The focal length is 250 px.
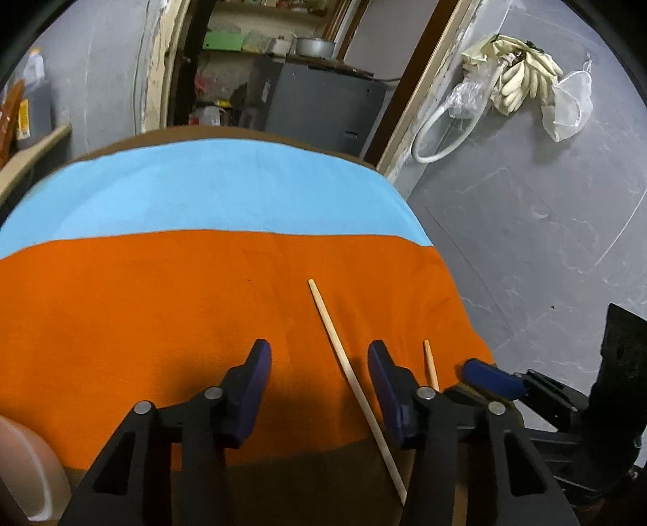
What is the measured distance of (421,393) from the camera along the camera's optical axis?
78mm

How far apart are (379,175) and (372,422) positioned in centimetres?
33.3

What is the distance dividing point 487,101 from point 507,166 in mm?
186

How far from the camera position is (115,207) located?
14.3 cm

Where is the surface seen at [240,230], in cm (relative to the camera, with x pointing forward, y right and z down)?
(17.7, -5.9, -3.8)

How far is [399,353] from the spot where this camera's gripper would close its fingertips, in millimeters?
66

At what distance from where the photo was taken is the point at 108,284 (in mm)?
113

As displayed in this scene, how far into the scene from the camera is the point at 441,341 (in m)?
0.18

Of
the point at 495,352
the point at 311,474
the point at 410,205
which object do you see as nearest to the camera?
the point at 311,474

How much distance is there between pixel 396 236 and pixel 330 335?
0.485 ft

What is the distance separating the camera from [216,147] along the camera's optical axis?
0.23m

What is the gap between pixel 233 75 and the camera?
1.16m

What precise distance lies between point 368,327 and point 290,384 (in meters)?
0.07

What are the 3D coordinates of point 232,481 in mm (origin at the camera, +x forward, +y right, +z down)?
(83, -40, 93)

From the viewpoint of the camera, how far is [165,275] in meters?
0.13

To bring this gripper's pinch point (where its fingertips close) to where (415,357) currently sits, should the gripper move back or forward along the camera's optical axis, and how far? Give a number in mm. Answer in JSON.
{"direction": "forward", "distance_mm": 35}

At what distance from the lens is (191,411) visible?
2.60 inches

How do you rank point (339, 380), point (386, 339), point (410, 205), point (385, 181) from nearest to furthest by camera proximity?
point (339, 380) < point (386, 339) < point (385, 181) < point (410, 205)

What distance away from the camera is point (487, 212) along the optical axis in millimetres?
562

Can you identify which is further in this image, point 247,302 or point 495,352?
point 495,352

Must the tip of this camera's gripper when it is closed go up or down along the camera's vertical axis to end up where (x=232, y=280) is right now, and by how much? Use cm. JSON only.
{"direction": "up", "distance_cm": 3.6}

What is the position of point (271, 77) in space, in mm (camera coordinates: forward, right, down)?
(703, -183, -785)

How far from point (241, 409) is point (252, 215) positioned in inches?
6.05

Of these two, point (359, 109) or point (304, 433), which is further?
point (359, 109)

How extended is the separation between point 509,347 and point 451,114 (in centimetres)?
63.8

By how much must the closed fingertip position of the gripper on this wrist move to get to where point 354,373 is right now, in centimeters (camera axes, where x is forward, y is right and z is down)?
(1.0, 2.1, 1.9)

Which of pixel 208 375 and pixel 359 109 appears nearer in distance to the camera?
pixel 208 375
